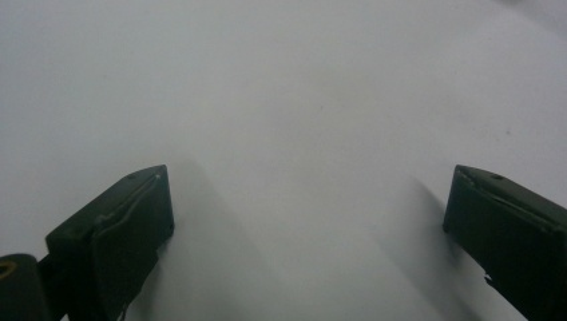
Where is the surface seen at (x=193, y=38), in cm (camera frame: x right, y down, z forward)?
(-4.4, -6.0, 14.2)

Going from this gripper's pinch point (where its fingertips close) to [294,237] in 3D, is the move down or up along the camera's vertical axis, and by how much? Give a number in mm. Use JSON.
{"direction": "down", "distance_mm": 21}

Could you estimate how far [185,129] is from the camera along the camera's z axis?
120mm

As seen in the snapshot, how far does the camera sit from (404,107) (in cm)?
12.5

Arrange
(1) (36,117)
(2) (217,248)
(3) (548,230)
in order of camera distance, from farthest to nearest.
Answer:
(1) (36,117) > (2) (217,248) > (3) (548,230)

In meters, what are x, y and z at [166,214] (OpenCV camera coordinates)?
(-0.034, 0.016, 0.085)

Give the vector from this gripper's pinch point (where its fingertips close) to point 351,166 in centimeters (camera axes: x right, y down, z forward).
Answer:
(1.8, -0.4, 0.2)

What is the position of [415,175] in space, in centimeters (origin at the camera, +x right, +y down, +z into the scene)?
(5.1, 0.6, 11.3)

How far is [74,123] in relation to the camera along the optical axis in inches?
4.75

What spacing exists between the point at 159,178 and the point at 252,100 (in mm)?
59

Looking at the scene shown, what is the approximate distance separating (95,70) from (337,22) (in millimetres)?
118

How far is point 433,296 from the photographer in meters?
0.097

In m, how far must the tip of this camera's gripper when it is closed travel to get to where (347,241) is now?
0.028

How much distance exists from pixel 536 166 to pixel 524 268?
0.072 meters

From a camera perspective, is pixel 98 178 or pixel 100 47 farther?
pixel 100 47

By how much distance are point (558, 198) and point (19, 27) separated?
0.828 ft

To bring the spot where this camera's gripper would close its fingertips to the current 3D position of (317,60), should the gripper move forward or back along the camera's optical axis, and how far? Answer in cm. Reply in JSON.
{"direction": "forward", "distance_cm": 2.3}

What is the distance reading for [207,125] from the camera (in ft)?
0.397

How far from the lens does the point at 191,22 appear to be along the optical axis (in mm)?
147

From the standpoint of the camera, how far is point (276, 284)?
3.83 inches

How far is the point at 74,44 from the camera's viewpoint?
0.458 ft

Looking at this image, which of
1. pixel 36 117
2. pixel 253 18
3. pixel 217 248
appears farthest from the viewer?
pixel 253 18

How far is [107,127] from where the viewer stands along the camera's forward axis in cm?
12.0

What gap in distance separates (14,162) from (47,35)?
70mm

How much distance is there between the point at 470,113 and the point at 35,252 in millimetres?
176

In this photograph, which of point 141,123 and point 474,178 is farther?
point 141,123
